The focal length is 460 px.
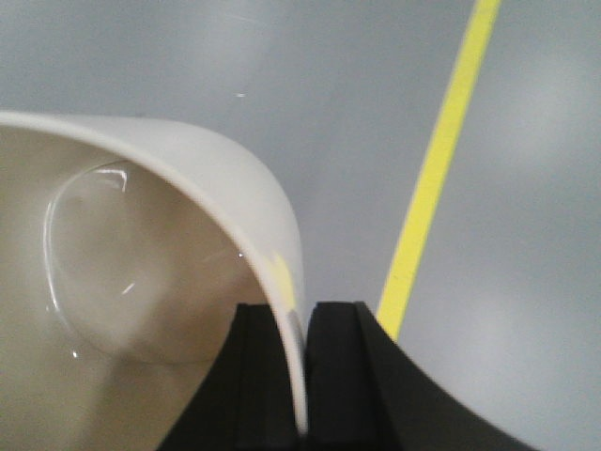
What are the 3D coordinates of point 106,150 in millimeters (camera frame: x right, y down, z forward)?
(-65, -20, 157)

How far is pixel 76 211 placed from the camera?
16.5cm

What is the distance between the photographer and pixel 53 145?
5.69 inches

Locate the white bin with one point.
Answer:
(160,263)

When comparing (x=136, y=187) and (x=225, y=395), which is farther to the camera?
(x=136, y=187)

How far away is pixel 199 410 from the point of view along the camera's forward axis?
2.92 inches

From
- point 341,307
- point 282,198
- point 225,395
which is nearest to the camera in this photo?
point 225,395

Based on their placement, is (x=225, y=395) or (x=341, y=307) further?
(x=341, y=307)

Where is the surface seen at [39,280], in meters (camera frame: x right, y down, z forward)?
(-0.091, 0.025, 0.164)

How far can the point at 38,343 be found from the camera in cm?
15.8

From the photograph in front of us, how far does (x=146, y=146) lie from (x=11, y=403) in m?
0.107

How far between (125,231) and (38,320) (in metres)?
0.041

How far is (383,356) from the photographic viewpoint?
8.7 cm

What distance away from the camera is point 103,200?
166 millimetres

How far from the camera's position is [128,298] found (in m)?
0.173

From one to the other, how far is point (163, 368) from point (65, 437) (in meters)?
0.037

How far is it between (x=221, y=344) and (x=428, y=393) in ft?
0.362

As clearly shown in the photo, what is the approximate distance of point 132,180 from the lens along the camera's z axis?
0.167 m
